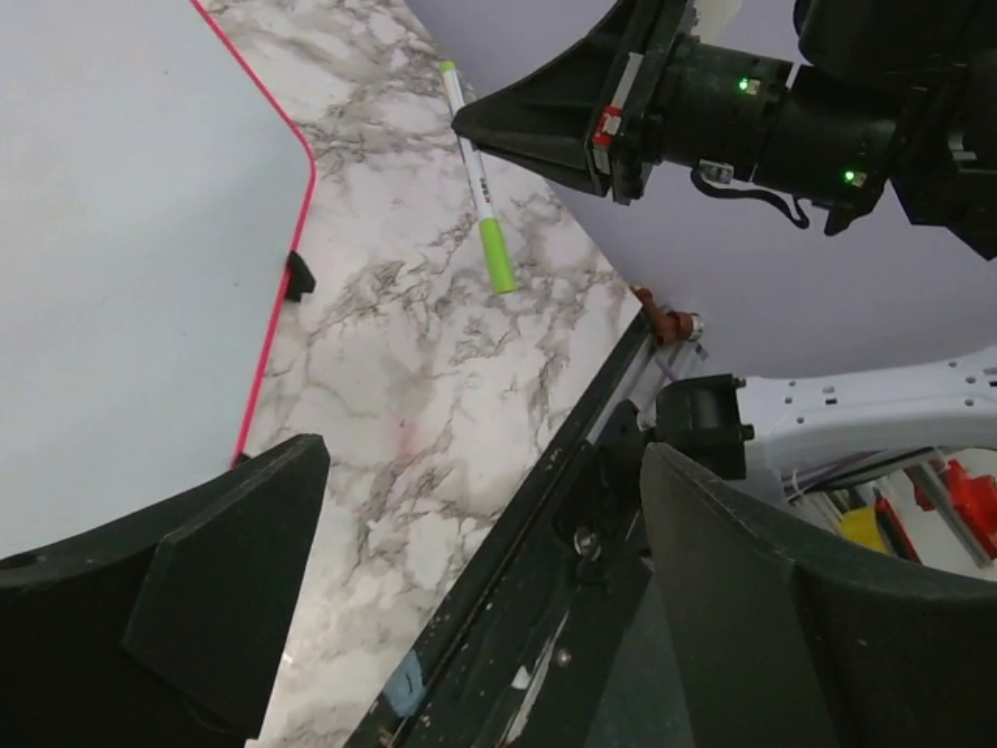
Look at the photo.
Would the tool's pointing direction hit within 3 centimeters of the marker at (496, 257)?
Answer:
no
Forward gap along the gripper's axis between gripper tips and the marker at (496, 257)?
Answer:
That'd be 0.169 meters.
